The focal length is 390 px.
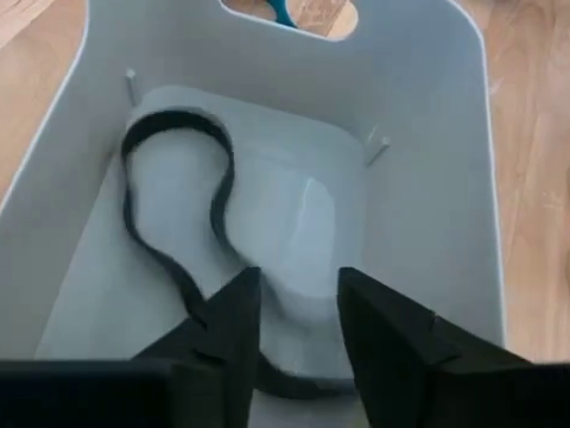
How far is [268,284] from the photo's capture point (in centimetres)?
17.1

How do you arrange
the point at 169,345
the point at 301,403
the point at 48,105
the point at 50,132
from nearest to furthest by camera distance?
1. the point at 169,345
2. the point at 50,132
3. the point at 301,403
4. the point at 48,105

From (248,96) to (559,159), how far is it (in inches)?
7.71

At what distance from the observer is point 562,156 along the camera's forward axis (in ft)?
0.814

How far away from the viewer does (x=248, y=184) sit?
186 mm

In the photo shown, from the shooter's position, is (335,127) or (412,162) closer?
(412,162)

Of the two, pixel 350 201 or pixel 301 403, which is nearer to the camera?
pixel 301 403

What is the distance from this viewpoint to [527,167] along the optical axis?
0.238m

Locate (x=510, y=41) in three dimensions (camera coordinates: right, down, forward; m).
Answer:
(0.159, -0.123, 0.283)

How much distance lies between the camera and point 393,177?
17.4 centimetres

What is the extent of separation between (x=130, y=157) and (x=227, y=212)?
0.052m

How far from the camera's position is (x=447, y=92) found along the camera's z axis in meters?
0.146

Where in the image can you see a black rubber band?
[176,203]

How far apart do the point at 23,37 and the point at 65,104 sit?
110mm

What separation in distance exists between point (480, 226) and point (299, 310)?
8.4 centimetres

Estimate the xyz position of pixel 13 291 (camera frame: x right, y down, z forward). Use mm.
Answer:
(-87, 25, 116)

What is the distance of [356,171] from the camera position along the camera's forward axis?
203mm

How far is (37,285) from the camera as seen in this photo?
5.12 inches
